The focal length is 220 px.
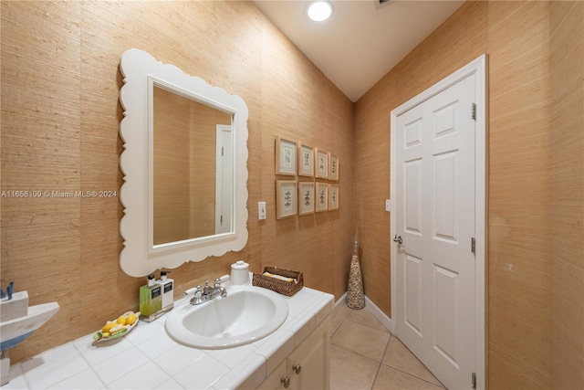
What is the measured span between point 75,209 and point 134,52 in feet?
1.99

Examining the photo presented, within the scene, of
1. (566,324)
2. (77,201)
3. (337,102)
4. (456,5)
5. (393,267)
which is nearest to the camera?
(77,201)

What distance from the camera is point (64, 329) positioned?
0.71 meters

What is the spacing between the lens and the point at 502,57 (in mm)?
1164

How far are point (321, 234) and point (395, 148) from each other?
1025 mm

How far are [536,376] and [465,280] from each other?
458 millimetres

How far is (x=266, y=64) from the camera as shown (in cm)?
149

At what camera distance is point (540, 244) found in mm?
1011

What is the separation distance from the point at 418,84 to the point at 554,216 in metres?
1.27

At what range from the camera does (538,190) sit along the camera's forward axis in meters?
1.01

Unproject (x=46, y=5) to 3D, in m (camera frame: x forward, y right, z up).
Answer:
(0.68, -0.75, 0.58)

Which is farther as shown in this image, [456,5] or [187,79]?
[456,5]

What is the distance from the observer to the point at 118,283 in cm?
82

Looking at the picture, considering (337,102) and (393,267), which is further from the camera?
(337,102)

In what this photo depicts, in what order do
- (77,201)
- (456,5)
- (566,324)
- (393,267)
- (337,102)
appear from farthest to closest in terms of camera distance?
(337,102) > (393,267) > (456,5) > (566,324) > (77,201)

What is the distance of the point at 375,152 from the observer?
2.34 metres

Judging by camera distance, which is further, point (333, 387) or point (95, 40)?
point (333, 387)

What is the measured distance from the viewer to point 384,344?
191 cm

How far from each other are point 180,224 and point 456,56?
1.91 m

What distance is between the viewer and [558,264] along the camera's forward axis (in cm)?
92

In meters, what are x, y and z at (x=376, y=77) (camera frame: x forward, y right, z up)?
(2.23, 0.84, 1.17)

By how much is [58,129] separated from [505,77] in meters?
1.92

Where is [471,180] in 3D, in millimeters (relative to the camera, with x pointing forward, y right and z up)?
(1313, 1051, 86)
